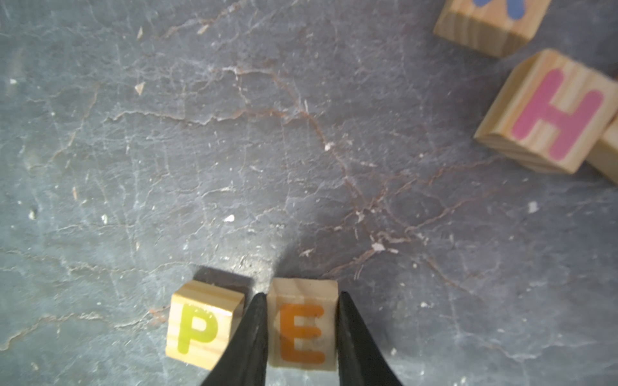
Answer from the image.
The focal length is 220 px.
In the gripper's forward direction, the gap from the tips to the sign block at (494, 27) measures 3.0 centimeters.
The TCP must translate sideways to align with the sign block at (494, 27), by 6.7 centimeters to the right.
